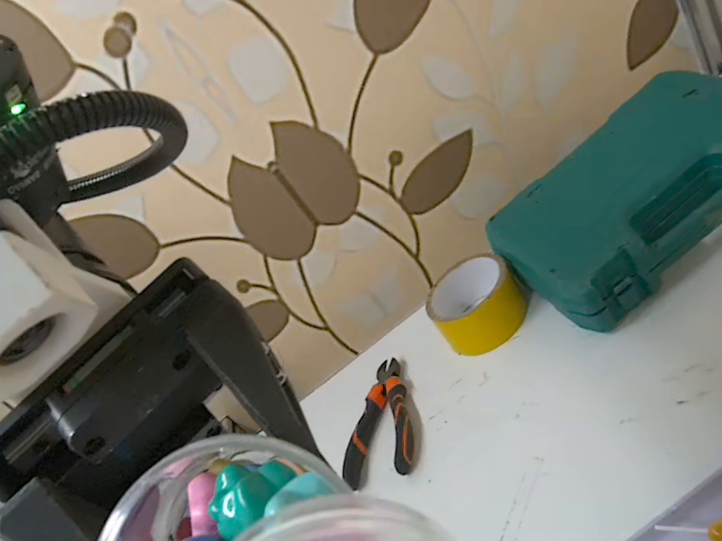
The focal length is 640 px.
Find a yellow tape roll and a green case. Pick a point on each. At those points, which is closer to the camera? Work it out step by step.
Yellow tape roll: at (477, 281), depth ≈ 65.9 cm
Green case: at (706, 142), depth ≈ 54.0 cm
Comparison: 54.0 < 65.9
Closer: green case
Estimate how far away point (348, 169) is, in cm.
73.2
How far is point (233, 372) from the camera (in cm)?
20.8
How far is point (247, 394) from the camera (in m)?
0.206
